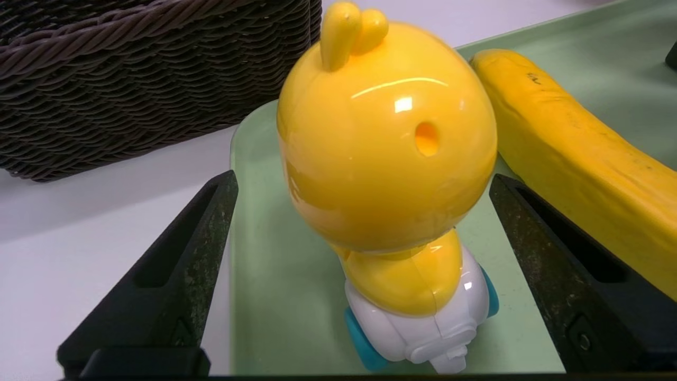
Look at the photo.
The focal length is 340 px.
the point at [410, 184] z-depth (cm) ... 6.9
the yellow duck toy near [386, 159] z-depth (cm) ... 6.8
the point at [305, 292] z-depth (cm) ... 16.3
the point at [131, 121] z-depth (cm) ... 22.0
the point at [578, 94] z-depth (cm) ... 19.8
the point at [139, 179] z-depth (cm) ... 24.0
